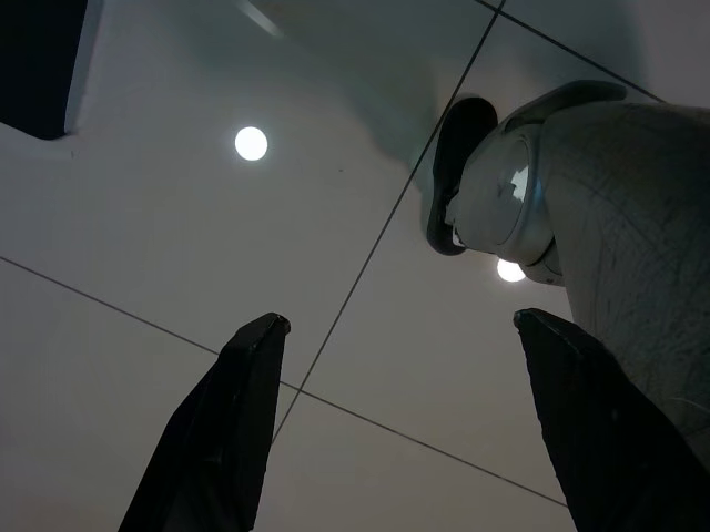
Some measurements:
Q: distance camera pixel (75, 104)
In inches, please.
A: roughly 21.3 inches
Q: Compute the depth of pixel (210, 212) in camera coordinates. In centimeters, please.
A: roughly 59.4 centimeters
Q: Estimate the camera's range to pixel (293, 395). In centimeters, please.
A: roughly 65.6 centimeters
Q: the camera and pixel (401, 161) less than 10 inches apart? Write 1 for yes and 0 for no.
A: 0
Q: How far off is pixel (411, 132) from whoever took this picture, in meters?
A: roughly 0.555 meters
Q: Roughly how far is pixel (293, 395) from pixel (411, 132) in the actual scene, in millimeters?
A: roughly 402 millimeters
